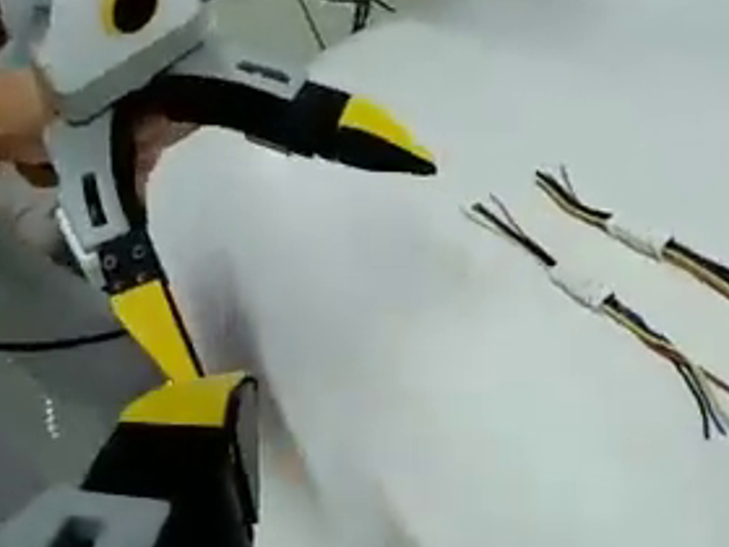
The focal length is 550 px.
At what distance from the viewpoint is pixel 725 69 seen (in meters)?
0.284

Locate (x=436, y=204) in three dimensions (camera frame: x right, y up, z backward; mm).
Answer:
(43, 41, -322)

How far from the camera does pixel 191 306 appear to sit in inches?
14.19

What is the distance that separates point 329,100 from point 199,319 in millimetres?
202

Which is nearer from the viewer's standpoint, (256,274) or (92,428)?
(92,428)

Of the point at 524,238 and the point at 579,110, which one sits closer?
the point at 524,238

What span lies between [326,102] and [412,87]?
0.277 m

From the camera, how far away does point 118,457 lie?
90mm

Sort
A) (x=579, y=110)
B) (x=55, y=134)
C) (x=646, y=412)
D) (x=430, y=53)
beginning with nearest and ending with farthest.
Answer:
(x=646, y=412) → (x=55, y=134) → (x=579, y=110) → (x=430, y=53)

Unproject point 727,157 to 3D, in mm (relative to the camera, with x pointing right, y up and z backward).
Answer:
(191, 55, -238)

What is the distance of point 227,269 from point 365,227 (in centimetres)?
10.5

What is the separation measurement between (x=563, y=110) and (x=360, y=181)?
0.484ft

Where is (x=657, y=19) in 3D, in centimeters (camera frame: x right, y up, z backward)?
(23.7, 20.5, -36.4)

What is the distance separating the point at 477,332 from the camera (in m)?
0.246

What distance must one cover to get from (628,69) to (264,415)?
1.074ft

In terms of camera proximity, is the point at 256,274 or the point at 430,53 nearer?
the point at 256,274

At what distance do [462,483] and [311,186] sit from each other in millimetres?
258

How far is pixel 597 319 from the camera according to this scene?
22.0cm

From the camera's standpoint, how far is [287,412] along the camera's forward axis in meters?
0.263

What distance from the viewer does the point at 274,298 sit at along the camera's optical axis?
328 millimetres

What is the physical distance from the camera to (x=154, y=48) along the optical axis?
0.681 feet

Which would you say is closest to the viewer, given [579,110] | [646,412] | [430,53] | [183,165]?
[646,412]

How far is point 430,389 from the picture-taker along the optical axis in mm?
237
